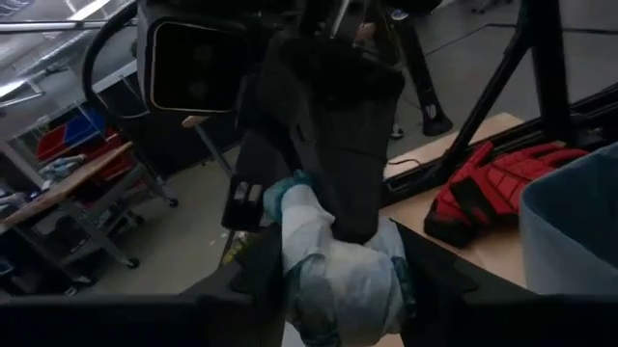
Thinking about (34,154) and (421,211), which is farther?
(34,154)

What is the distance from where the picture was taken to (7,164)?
13.164ft

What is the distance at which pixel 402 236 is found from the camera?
0.09 metres

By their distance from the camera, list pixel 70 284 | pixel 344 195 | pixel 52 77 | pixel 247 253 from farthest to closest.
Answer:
pixel 52 77, pixel 70 284, pixel 344 195, pixel 247 253

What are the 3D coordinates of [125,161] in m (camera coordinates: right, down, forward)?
(-2.270, -0.183, 3.785)

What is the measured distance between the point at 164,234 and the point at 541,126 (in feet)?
12.12

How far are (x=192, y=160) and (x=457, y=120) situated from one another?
3934 millimetres

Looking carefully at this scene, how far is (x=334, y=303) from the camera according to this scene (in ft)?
0.25

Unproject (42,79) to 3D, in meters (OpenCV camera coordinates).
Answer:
(-3.936, -1.424, 4.536)

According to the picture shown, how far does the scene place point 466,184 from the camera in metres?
0.52

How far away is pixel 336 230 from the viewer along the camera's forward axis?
0.299 feet

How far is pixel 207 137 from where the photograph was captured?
272.8 centimetres

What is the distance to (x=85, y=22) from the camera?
14.402ft

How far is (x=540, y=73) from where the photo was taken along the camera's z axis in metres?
0.55

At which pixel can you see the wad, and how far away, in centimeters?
(340,270), 7.7 centimeters

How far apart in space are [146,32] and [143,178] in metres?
4.31

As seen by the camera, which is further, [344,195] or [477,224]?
[477,224]

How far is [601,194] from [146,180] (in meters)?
4.40
